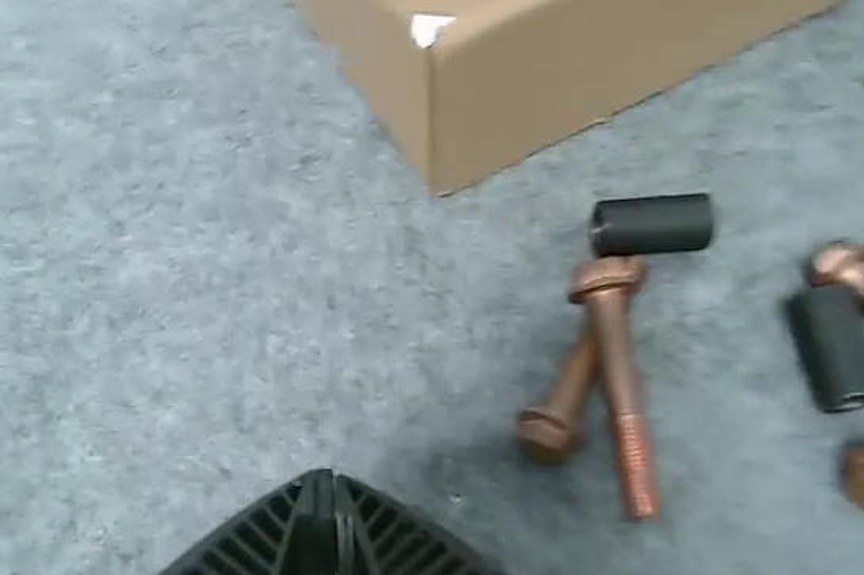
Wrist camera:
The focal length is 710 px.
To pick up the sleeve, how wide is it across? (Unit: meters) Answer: 0.018 m
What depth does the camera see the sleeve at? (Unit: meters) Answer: 0.222 m
